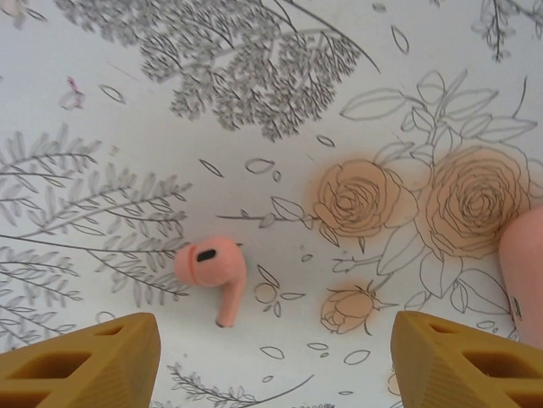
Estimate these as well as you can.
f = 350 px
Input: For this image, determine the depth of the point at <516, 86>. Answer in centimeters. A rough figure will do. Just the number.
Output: 11
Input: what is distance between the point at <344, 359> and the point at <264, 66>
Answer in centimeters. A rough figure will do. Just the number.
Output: 11
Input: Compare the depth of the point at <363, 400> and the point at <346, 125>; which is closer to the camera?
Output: point at <346, 125>
